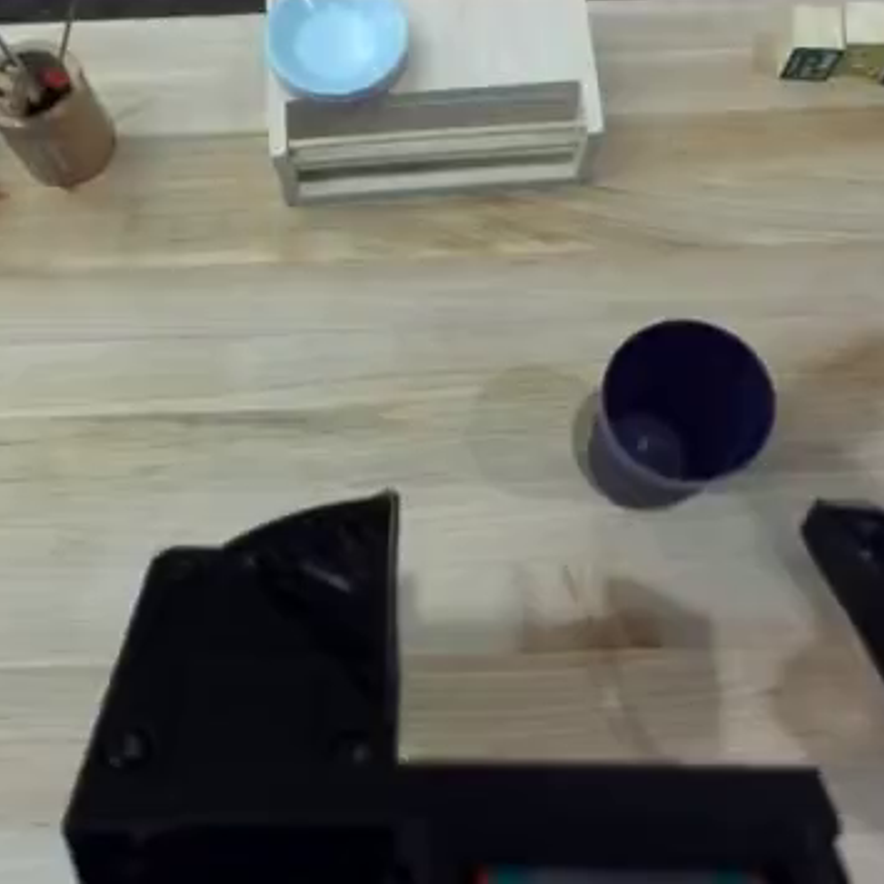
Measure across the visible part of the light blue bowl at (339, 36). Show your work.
Actual size ≈ 7.7 cm
Edge pixels: (267, 44), (407, 44)
Apparent size = 407 − 267 = 140 px
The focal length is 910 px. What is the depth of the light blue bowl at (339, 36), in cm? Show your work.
Distance from the camera = focal length × actual size / apparent size = 910 × 7.7 / 140 = 50.0 cm
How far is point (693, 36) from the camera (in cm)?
57.3
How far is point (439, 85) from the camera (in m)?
0.51
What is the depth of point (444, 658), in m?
0.47
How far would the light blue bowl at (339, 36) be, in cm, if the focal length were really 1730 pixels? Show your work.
Distance from the camera = focal length × actual size / apparent size = 1730 × 7.7 / 140 = 95.2 cm
